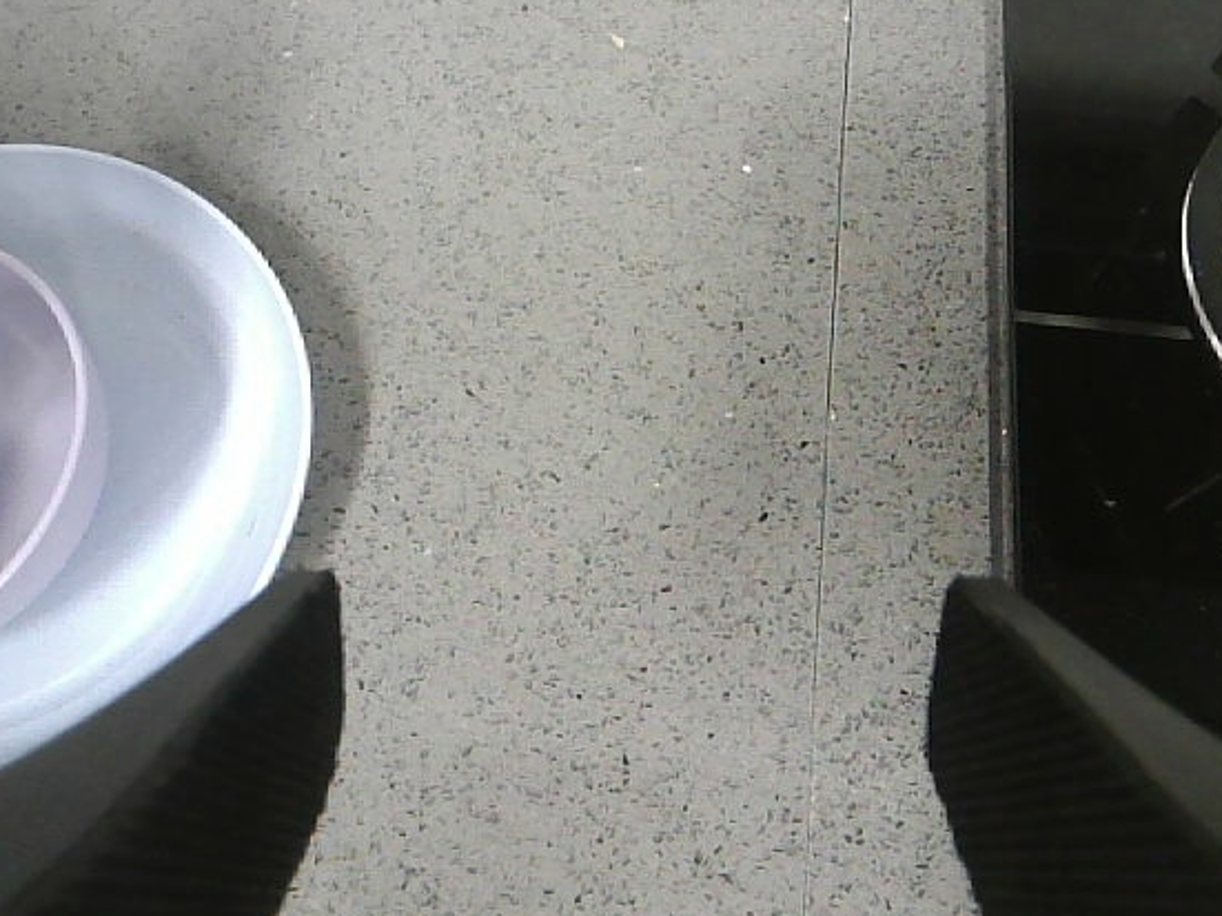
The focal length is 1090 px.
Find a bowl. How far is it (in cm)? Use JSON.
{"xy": [18, 398], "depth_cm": 35.3}
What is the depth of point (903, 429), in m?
0.369
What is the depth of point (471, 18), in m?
0.444
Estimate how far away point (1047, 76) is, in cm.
42.9
